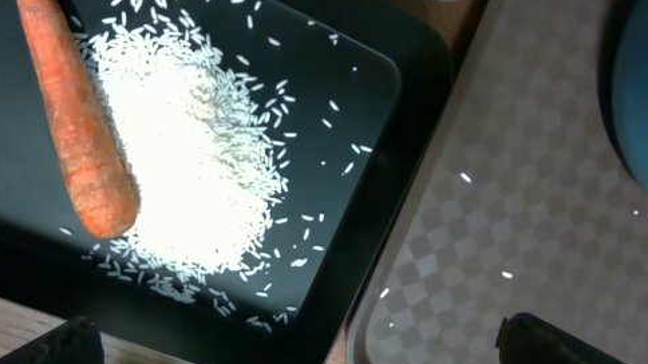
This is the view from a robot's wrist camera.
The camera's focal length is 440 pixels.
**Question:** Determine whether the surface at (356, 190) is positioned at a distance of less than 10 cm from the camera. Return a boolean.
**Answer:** False

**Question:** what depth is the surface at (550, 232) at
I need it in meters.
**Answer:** 0.270

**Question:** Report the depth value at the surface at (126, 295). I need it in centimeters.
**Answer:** 22.3

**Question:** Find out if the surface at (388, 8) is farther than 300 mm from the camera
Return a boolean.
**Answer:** False

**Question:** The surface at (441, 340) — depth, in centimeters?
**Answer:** 26.5

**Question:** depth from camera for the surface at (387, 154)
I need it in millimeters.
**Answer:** 238

